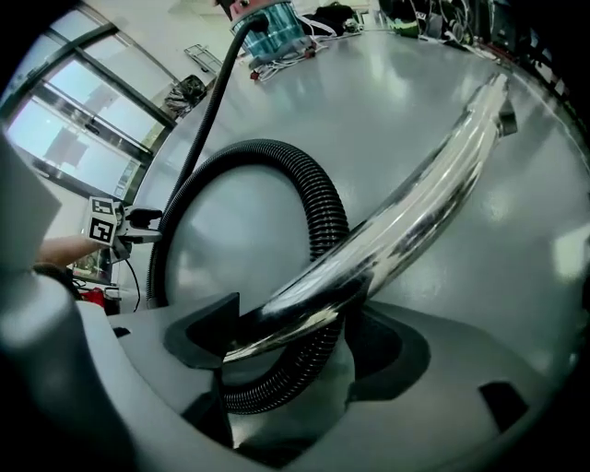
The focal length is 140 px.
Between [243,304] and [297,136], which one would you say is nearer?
[243,304]

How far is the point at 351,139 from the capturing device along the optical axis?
175mm

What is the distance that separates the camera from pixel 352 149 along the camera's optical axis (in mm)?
170

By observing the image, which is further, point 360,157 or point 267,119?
point 267,119

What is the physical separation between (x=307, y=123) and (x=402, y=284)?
0.281 m

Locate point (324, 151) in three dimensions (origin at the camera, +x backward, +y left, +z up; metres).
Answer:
(-0.186, -0.051, 0.117)

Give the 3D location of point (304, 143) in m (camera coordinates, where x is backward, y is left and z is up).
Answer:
(-0.205, -0.023, 0.143)

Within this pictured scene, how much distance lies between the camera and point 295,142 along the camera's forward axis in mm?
213

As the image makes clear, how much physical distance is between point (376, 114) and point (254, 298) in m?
0.340

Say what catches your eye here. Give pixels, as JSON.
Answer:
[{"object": "chrome wand", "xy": [417, 205]}]

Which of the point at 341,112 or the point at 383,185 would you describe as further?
the point at 341,112

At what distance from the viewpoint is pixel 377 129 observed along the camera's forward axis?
16.2 cm

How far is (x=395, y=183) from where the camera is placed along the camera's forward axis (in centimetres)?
13.3

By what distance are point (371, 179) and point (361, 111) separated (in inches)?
6.06

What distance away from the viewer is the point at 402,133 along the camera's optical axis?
145 mm

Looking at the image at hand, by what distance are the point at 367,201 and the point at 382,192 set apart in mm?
21

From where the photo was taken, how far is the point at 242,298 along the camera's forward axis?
6.80 inches

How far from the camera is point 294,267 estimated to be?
0.515ft
